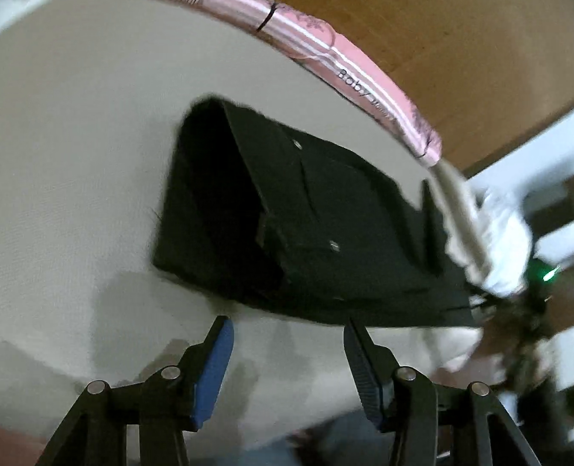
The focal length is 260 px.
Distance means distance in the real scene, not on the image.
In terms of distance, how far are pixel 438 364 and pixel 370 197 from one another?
0.962ft

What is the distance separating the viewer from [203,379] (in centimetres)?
7.1

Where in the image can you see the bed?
(50,156)

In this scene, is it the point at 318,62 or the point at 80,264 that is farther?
the point at 318,62

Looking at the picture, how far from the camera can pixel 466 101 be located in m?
0.668

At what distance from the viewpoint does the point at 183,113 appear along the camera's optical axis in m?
0.228

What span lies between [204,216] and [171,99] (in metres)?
0.142

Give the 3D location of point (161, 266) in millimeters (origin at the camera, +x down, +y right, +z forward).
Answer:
(22, -85, 162)

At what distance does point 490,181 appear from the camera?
40.95 inches

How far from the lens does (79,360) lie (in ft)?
0.341

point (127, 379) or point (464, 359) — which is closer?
point (127, 379)

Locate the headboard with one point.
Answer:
[435,20]

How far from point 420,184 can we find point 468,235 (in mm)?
447

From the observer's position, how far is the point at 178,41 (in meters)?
0.269

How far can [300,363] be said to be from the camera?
0.646 feet

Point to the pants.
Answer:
(320, 229)

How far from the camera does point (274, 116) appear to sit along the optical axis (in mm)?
320

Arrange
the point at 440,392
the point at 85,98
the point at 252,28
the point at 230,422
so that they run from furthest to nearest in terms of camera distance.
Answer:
the point at 252,28 > the point at 85,98 > the point at 230,422 > the point at 440,392

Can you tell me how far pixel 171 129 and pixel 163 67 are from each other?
0.347 feet

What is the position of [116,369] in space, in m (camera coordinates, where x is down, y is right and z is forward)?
(0.079, -0.102, 0.117)
